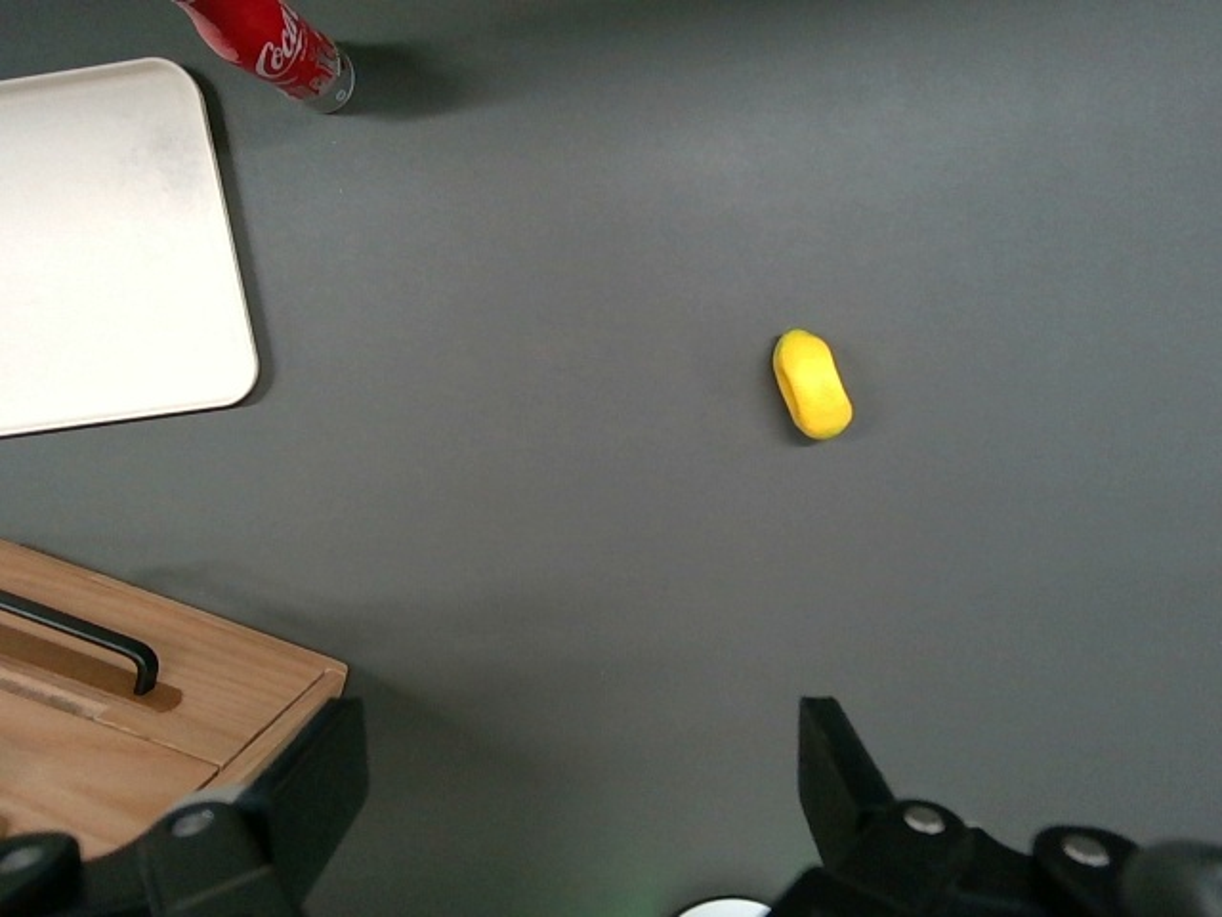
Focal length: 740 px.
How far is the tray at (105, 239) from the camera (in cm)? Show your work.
Physical size: about 27.2 cm
Edges: (85, 68), (132, 418)
Size in pixels = sqrt((132 - 85)^2 + (418 - 68)^2) = 353 px
Depth = focal length * physical size / size in pixels = 740 * 27.2 / 353 = 57.0 cm
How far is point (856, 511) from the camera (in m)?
0.592
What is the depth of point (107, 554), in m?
0.624
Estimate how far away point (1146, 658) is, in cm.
60.3
